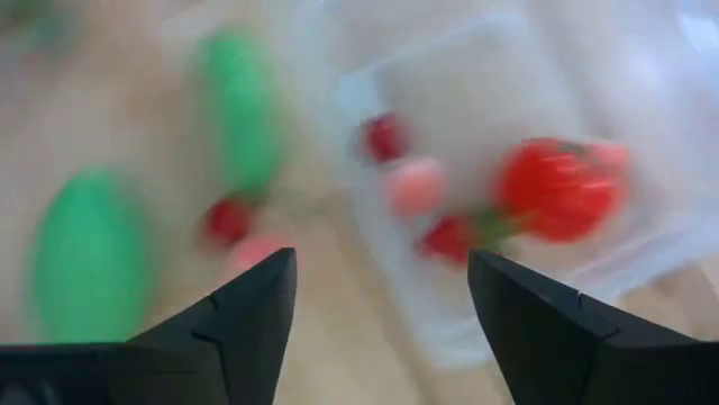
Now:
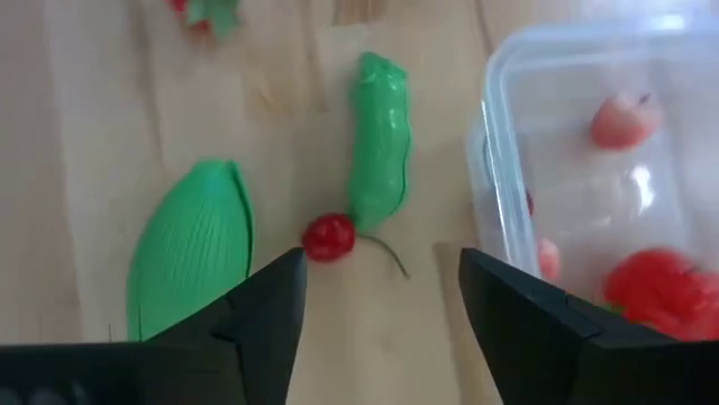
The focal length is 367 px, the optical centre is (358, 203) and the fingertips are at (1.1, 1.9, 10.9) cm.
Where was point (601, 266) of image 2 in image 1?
[491, 167]
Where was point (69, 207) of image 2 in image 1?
out of view
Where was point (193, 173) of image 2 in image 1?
[65, 194]
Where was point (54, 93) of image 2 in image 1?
out of view
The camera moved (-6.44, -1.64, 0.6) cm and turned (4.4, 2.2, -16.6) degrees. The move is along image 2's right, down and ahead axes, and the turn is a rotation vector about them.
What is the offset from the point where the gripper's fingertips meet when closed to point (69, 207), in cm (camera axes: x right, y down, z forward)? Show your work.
In image 1: out of view, so can't triangulate
Estimated depth ≈ 17.3 cm
Right of the camera ≈ -13.8 cm
Down from the camera ≈ 0.2 cm
Offset = (right, down, depth) - fingertips = (-13.8, 0.2, 17.3) - (1.1, 1.9, 10.9) = (-14.9, -1.7, 6.4) cm
Between the fingers? no
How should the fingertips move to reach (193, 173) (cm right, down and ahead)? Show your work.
In image 1: (65, 194)
Lens distortion: small
With the camera's turn undone = (65, 194) rotated by (-4.4, -2.2, 16.6) degrees = (55, 135)
Parallax in x = 55 - 193 = -138 px
Pixels from centre = 55 - 358 = -303 px
Depth = (focal length * move right - pixels from centre * move ahead) / parallax = (367 * (-6.44) - (-303) * 0.6) / (-138) = (-2363.48 - (-181.8)) / (-138) = -2181.68 / (-138) = 15.8 cm
Right of the camera = (x - centre x) * depth / focal length = (193 - 358) * 15.8 / 367 = -7.1 cm
Down from the camera = (y - centre y) * depth / focal length = (173 - 203) * 15.8 / 367 = -1.3 cm
Offset = (right, down, depth) - fingertips = (-7.1, -1.3, 15.8) - (1.1, 1.9, 10.9) = (-8.2, -3.2, 4.9) cm
Between the fingers? no
